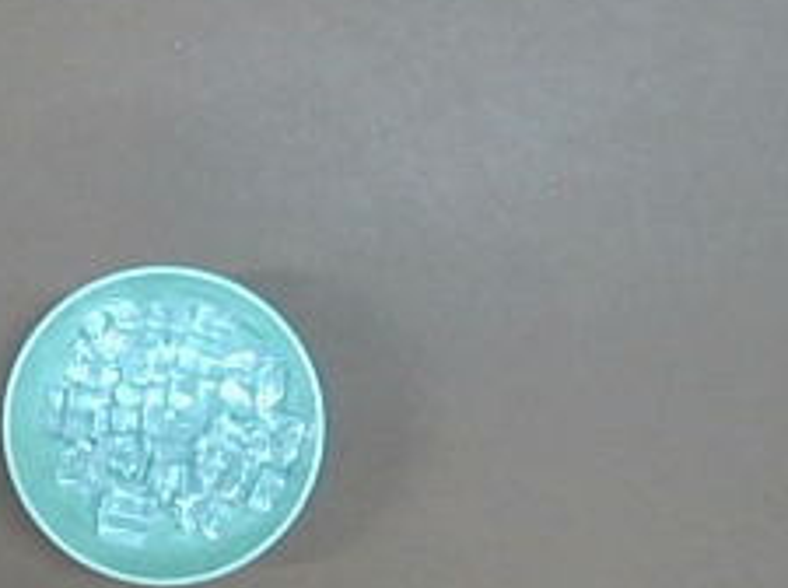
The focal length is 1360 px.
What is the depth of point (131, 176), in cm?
61.1
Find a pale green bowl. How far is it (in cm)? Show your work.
Position in the image: (176, 558)
Edge pixels: (164, 267), (164, 586)
Apparent size = 586 − 267 = 319 px
Physical size ≈ 13.7 cm
Distance = focal length × physical size ÷ apparent size = 1360 × 13.7 ÷ 319 = 58.4 cm
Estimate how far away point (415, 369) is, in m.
0.617
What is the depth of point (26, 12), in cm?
60.6
